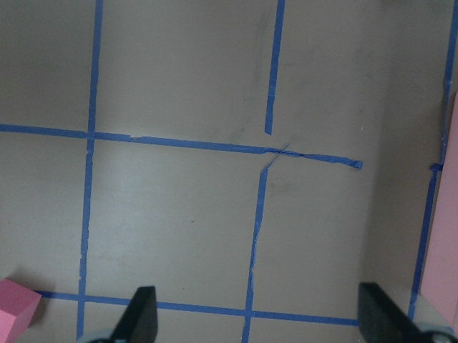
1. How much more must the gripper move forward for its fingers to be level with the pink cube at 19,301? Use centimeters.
Close to 27.2 cm.
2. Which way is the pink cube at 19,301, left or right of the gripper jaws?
Left.
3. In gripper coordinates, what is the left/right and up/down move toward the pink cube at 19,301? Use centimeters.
Move 30.1 cm to the left and 14.8 cm down.
